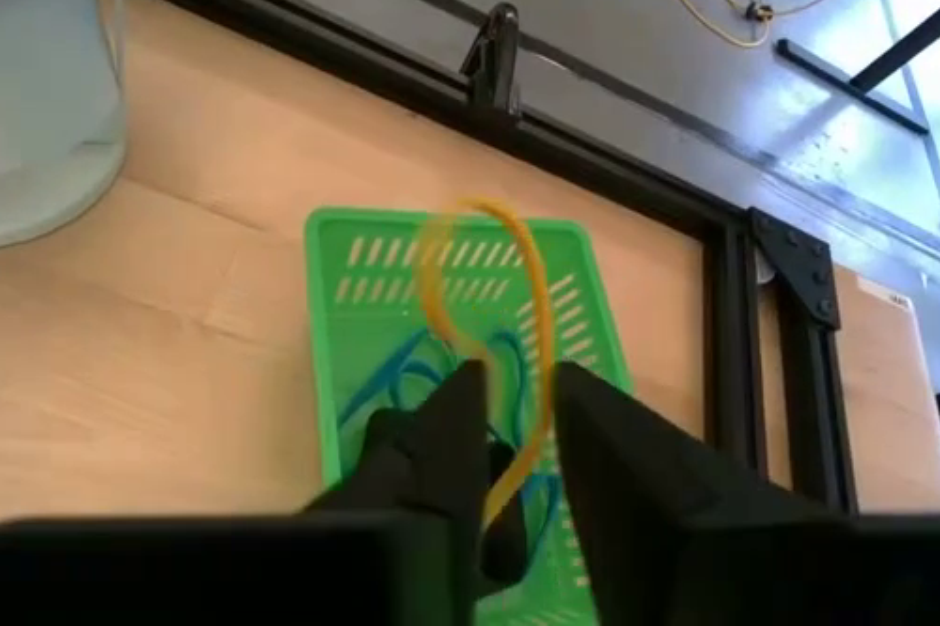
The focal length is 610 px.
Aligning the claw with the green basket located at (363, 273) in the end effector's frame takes 0.051 m to the left and 0.023 m down.
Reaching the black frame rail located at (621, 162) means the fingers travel 0.073 m to the right, 0.001 m up and 0.243 m forward.
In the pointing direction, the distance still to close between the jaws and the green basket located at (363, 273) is 0.126 m.
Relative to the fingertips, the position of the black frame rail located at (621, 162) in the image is higher.
